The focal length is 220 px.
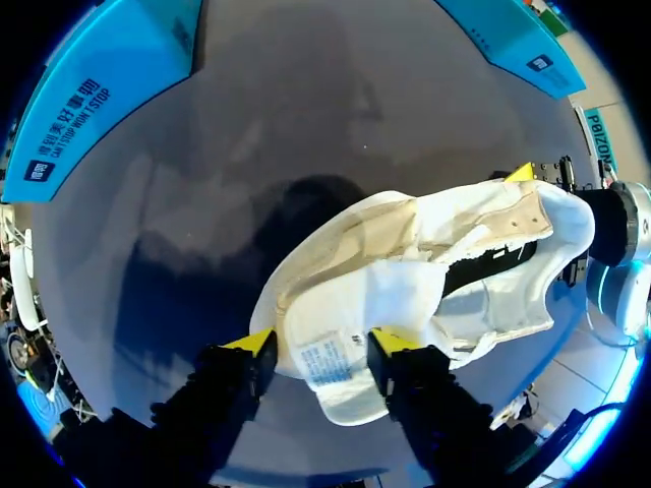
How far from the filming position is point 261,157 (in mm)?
153

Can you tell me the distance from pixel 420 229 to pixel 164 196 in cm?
21.5

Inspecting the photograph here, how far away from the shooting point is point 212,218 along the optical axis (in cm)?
15.5

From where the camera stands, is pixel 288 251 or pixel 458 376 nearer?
pixel 288 251

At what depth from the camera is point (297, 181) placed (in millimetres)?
158

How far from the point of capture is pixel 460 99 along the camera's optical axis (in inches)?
6.31

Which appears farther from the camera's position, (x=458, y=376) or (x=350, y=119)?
(x=458, y=376)

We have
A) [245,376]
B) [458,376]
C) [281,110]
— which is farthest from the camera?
[458,376]

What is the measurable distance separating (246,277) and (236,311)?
32 millimetres

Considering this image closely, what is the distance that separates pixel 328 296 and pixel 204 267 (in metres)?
0.117

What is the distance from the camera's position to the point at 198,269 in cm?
15.8

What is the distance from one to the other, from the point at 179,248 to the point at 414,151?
0.721ft

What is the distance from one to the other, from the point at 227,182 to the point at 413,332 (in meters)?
0.166

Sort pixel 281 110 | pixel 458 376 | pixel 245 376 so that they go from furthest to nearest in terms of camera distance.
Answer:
1. pixel 458 376
2. pixel 281 110
3. pixel 245 376

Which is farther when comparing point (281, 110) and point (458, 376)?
point (458, 376)

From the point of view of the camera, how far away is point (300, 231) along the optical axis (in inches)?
6.38

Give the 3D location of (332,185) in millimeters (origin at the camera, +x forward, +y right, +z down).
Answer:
(161, 6, -49)

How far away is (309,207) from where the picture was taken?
161mm

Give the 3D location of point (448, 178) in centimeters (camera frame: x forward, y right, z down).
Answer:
(16.8, 11.5, -6.5)

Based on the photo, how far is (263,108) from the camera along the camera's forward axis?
148mm

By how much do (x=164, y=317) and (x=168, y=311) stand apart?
10mm

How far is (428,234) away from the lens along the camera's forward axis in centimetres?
14.9

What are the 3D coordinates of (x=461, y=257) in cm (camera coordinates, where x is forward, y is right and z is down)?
(14.2, 10.6, 0.7)
